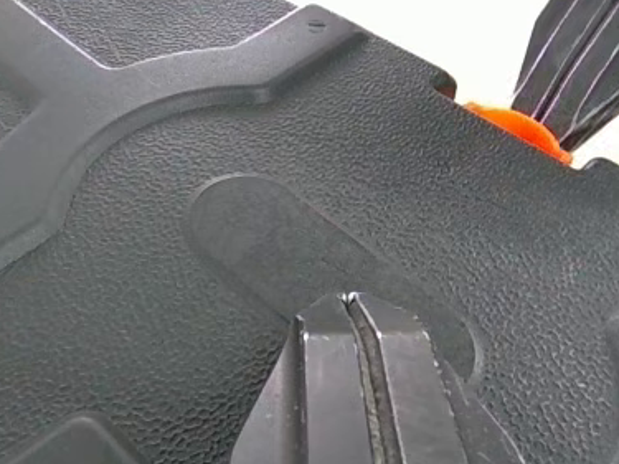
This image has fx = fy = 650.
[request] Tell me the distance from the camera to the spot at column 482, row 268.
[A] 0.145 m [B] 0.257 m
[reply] A
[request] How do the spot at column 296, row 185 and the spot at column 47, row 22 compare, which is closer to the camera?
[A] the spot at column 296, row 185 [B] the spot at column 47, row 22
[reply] A
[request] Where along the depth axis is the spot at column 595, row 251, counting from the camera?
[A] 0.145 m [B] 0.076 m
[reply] A
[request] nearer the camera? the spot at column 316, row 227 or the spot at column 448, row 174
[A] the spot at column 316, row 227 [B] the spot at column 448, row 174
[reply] A
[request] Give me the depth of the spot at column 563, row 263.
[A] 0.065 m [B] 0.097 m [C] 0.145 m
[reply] C
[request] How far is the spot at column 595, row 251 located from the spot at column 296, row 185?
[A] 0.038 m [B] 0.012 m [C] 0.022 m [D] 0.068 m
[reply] D
